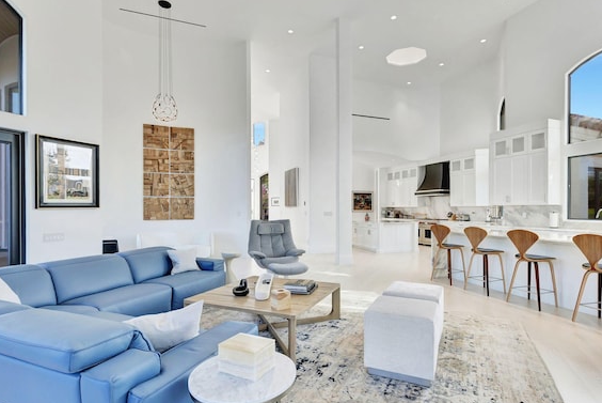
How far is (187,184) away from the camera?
22.1ft

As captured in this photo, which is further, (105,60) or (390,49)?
(390,49)

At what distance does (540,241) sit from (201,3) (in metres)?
6.57

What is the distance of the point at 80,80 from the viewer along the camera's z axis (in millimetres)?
4216

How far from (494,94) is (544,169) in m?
3.99

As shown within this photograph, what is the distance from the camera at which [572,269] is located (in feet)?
12.6

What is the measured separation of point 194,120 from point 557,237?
6.41m

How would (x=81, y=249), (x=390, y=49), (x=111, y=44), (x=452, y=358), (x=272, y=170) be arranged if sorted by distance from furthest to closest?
(x=272, y=170), (x=390, y=49), (x=111, y=44), (x=81, y=249), (x=452, y=358)

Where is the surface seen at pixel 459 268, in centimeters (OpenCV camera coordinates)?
(266, 113, 540)

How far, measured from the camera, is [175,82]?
21.9 feet

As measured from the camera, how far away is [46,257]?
3.88m

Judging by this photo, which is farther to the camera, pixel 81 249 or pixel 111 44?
pixel 111 44

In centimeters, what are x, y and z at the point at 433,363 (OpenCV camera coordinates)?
(91, 111, 220)

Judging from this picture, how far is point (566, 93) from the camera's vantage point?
5359 mm

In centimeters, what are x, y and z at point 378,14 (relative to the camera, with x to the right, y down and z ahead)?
(153, -367, 652)

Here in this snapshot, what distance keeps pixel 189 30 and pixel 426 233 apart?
27.3 ft

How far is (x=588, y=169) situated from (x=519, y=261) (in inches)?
88.7

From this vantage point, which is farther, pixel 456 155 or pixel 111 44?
pixel 456 155

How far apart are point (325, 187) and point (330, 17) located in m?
3.84

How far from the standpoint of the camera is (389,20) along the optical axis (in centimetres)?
673

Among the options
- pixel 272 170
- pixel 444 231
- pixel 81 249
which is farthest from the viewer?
pixel 272 170

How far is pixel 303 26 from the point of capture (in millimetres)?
7002

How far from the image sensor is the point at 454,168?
9.22 m
